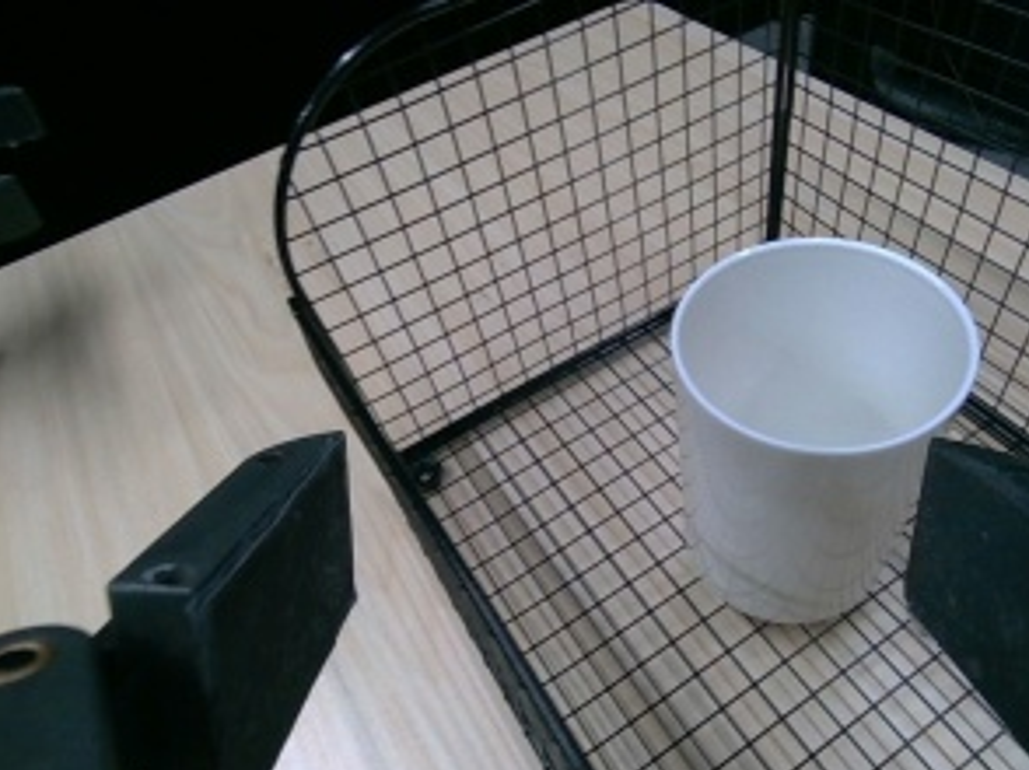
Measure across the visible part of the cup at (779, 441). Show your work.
Real size ≈ 10.9 cm
Edges: (713, 583), (872, 247)
Size in pixels = √((872 − 713)² + (583 − 247)²) = 372 px
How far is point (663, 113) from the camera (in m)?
0.465
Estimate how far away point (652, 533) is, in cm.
28.5
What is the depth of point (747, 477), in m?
0.183
